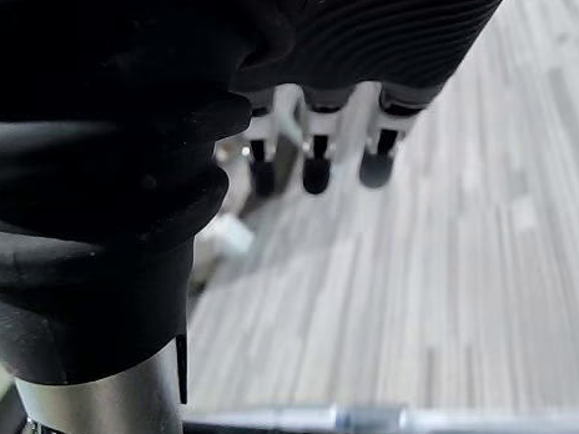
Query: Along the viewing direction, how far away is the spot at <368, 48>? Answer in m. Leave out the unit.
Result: 0.085
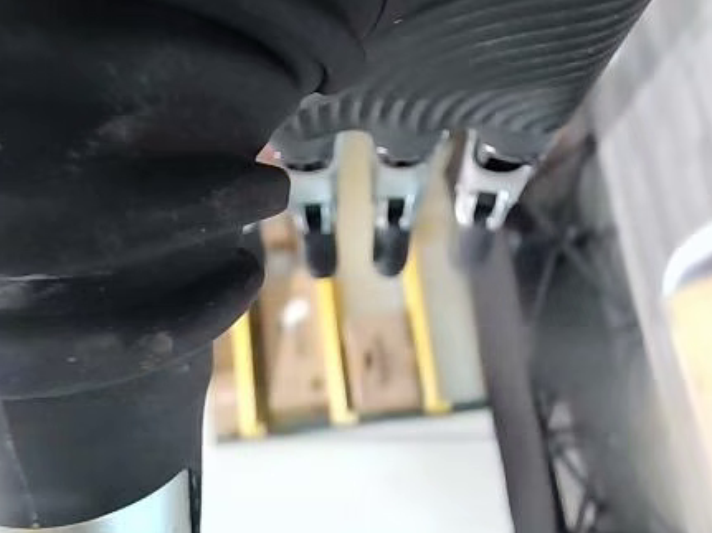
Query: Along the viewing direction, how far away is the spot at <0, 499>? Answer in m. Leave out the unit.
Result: 0.065
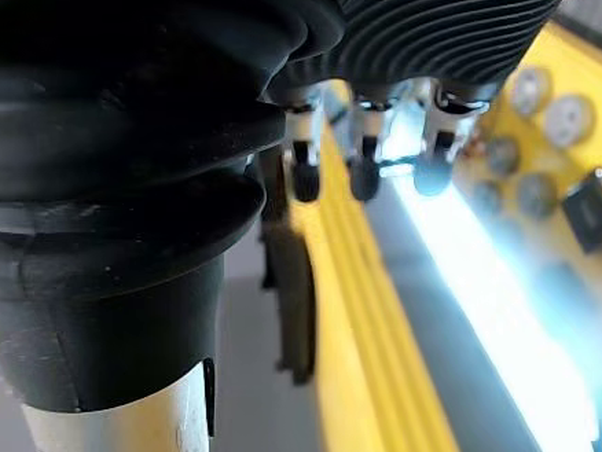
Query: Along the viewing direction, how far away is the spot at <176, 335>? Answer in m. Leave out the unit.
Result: 0.071
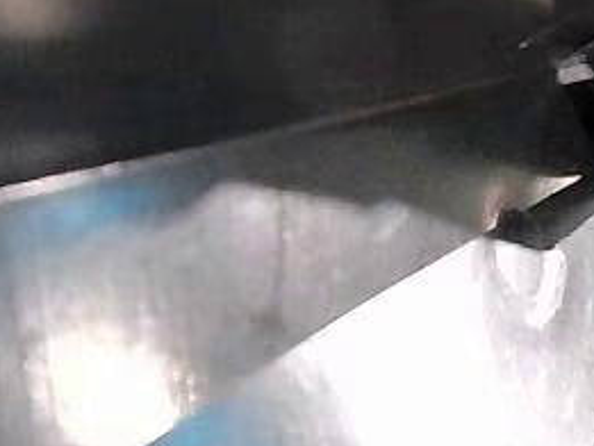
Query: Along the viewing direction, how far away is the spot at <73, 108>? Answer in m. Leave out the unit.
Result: 0.056
